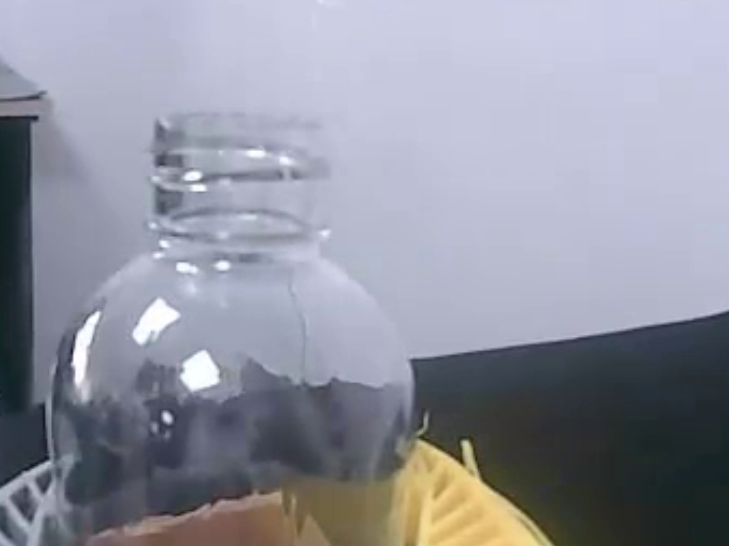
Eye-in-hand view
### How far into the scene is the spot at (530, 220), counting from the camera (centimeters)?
93.6 centimeters

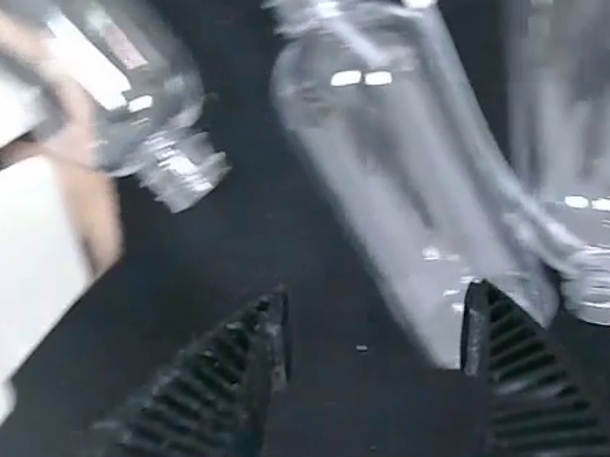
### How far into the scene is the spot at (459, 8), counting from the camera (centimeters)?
15.9 centimeters

